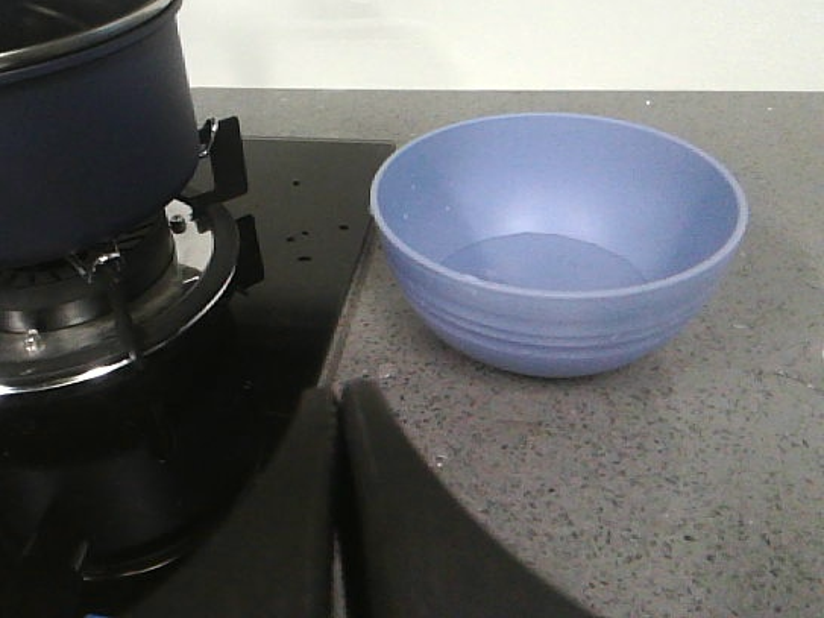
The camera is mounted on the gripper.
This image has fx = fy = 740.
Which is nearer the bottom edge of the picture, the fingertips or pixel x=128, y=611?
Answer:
pixel x=128, y=611
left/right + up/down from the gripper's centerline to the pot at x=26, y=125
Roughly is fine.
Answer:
4 inches to the left, 1 inch up
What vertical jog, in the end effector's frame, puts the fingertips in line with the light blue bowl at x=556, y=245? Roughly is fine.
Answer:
3 inches down
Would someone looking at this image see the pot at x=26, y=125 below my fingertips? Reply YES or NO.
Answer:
NO
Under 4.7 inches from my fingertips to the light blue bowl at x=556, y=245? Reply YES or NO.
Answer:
NO
